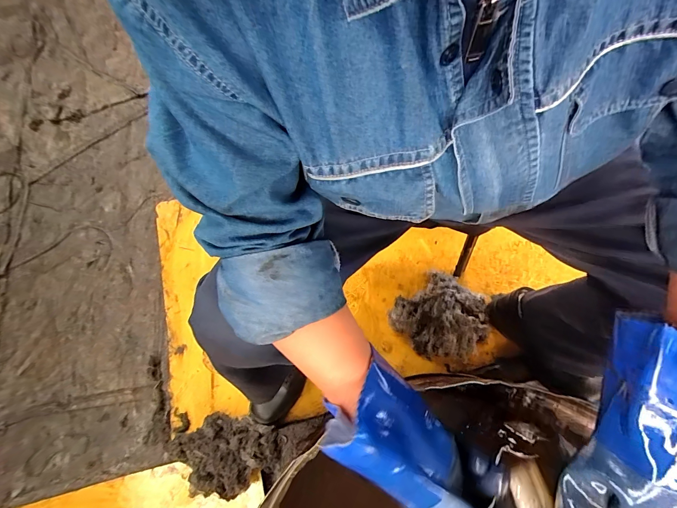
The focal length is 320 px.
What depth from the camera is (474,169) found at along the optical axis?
0.233 meters

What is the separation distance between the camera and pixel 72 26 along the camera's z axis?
2.827 ft

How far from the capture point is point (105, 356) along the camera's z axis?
72.8 centimetres

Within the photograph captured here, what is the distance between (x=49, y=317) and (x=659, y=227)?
106.8 cm

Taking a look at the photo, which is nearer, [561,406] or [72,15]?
[561,406]

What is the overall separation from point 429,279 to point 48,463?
3.101ft

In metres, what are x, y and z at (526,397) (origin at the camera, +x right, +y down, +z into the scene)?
(0.246, 0.187, 0.411)

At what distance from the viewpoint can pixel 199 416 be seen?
68.3cm

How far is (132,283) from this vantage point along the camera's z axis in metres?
0.752

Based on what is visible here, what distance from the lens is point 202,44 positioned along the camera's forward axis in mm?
159

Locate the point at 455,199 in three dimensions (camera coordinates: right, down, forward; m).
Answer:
(0.095, -0.045, 0.257)

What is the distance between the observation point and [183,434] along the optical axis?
26.12 inches

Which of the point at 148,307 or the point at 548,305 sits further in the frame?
the point at 148,307

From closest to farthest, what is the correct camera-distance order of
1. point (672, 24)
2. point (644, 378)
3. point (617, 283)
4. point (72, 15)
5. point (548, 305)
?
point (672, 24) → point (644, 378) → point (617, 283) → point (548, 305) → point (72, 15)

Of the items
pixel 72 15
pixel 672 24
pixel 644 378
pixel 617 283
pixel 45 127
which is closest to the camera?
pixel 672 24

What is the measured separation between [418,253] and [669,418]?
587mm

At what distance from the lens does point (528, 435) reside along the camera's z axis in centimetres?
39.0

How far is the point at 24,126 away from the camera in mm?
625

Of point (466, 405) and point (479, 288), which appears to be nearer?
point (466, 405)

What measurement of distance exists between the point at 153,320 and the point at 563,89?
844 millimetres

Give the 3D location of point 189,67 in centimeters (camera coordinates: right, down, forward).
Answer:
(-8.1, -10.1, 17.1)

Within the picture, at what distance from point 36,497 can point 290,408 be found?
573 mm

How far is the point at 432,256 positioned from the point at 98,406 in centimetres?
84.9
